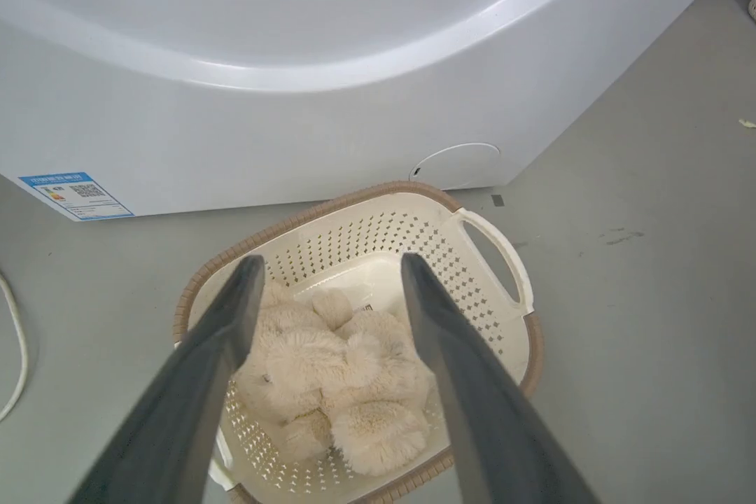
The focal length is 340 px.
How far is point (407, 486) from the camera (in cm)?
25.6
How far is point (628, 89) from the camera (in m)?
0.640
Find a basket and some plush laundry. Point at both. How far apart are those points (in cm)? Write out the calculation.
Basket: at (458, 266), depth ≈ 38.3 cm
Plush laundry: at (332, 371), depth ≈ 30.4 cm
Gap across the image ≈ 16.5 cm
Depth gap = 38.3 - 30.4 = 7.9 cm
Distance = √(gap across the image² + depth gap²) = √(16.5² + 7.9²) = 18.3 cm
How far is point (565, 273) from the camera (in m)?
0.500
